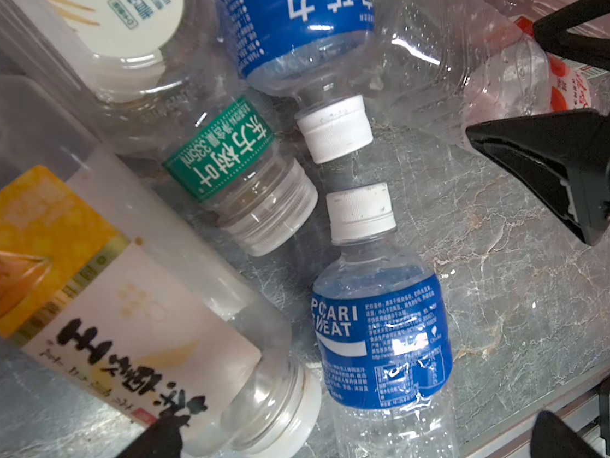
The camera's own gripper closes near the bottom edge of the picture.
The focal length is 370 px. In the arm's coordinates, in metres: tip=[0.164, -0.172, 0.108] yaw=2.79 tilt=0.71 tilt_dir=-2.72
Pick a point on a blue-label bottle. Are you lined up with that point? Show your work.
Blue-label bottle: pixel (380, 347)
Spot straight below the gripper: (280, 373)
Offset right in the image ≈ 0.041 m
Offset up in the image ≈ 0.003 m
Image right, in the arm's axes = (cos(yaw), sin(yaw)) = (cos(2.79), sin(2.79)) = (-0.939, 0.344)
Image up, in the arm's axes = (-sin(yaw), cos(yaw)) = (-0.344, -0.939)
Move = offset right * image right + offset up * image up = 0.041 * (-0.939, 0.344) + 0.003 * (-0.344, -0.939) = (-0.040, 0.011) m
Target = tip + move = (0.164, -0.172) + (-0.040, 0.011) = (0.124, -0.161) m
Length of the move = sqrt((-0.040)^2 + 0.011^2) = 0.041 m
Lined up (within 0.02 m)? 0.041 >= 0.02, so no
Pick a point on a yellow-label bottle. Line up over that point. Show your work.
Yellow-label bottle: pixel (78, 274)
Spot straight below the gripper: (280, 373)
Offset right in the image ≈ -0.060 m
Offset up in the image ≈ 0.039 m
Image right, in the arm's axes = (cos(yaw), sin(yaw)) = (cos(2.79), sin(2.79)) = (-0.939, 0.344)
Image up, in the arm's axes = (-sin(yaw), cos(yaw)) = (-0.344, -0.939)
Move = offset right * image right + offset up * image up = -0.060 * (-0.939, 0.344) + 0.039 * (-0.344, -0.939) = (0.043, -0.057) m
Target = tip + move = (0.164, -0.172) + (0.043, -0.057) = (0.207, -0.229) m
Length of the move = sqrt(0.043^2 + (-0.057)^2) = 0.071 m
Lined up before the move (within 0.02 m)? 0.071 >= 0.02, so no
